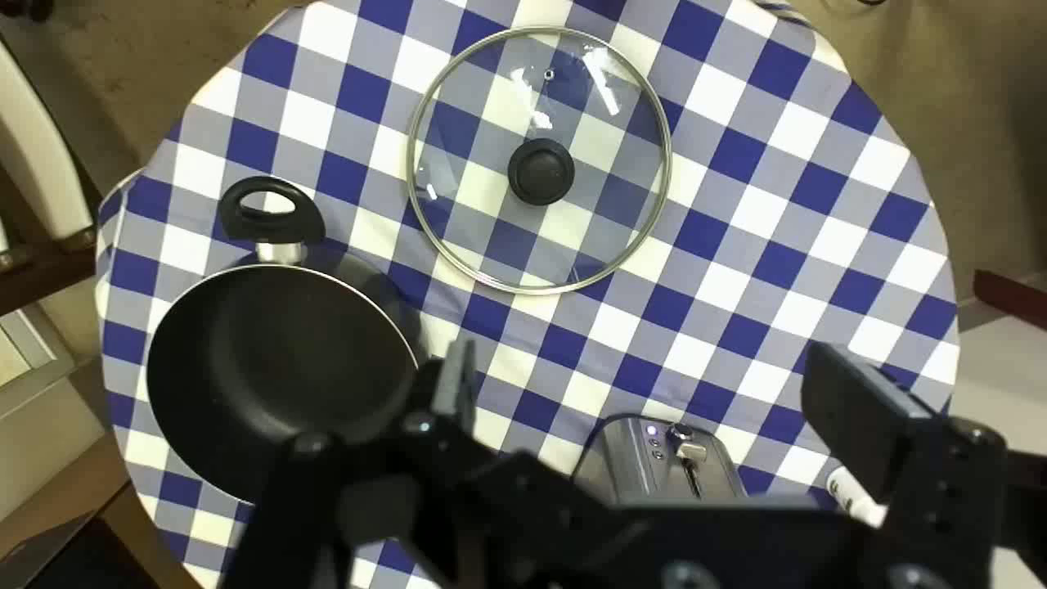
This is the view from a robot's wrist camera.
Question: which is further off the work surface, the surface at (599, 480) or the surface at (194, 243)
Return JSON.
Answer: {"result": "surface at (599, 480)"}

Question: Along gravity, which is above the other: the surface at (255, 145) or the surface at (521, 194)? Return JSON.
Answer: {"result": "surface at (521, 194)"}

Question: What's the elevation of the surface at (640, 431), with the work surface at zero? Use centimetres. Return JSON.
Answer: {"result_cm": 3.4}

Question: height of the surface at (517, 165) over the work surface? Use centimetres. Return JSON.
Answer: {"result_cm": 2.1}

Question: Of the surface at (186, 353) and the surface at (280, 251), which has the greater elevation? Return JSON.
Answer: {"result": "surface at (280, 251)"}

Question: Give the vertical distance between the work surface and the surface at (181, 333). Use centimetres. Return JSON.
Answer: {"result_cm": 5.5}

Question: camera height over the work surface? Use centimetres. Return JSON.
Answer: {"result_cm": 58.3}

